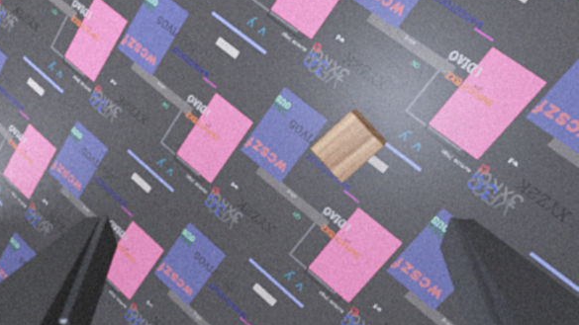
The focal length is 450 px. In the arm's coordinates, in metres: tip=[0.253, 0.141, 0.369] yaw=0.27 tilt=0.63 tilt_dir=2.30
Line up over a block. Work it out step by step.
Block: at (348, 145)
Spot straight below the gripper: (386, 122)
Error right in the image ≈ -0.029 m
Error up in the image ≈ -0.019 m
Image right, in the arm's axes = (cos(yaw), sin(yaw)) = (cos(0.27), sin(0.27)) = (0.964, 0.267)
Image up, in the arm's axes = (-sin(yaw), cos(yaw)) = (-0.267, 0.964)
Move = error right × image right + error up × image up = -0.029 × (0.964, 0.267) + (-0.019) × (-0.267, 0.964) = (-0.023, -0.026) m
Target = tip + move = (0.253, 0.141) + (-0.023, -0.026) = (0.230, 0.115) m
Length of the move = √((-0.023)² + (-0.026)²) = 0.035 m
Lined up already (within 0.02 m)? 0.035 ≥ 0.02, so no
